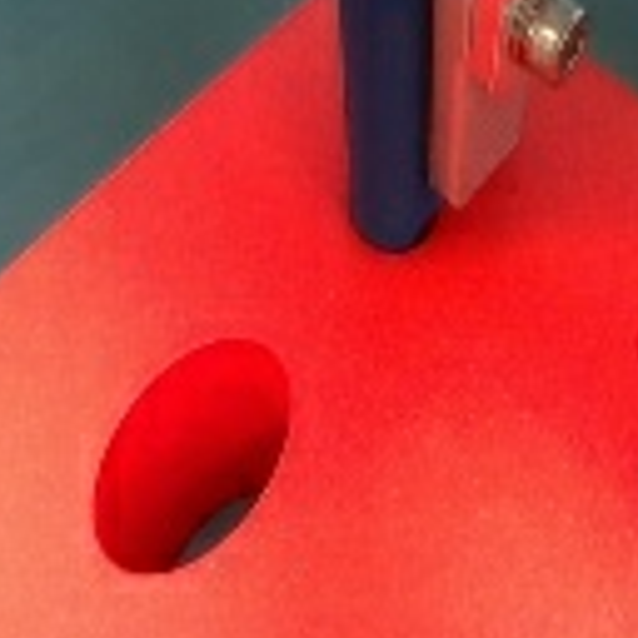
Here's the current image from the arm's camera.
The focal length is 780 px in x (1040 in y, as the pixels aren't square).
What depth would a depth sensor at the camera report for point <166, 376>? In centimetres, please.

14.3

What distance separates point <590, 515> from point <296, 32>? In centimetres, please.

10.4

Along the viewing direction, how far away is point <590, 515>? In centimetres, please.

12.6

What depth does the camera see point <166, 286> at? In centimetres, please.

14.9

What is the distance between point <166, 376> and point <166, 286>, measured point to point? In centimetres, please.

1.4

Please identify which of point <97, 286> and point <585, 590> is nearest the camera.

point <585, 590>

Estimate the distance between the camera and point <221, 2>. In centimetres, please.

25.7

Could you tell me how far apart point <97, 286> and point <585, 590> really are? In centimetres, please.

9.6

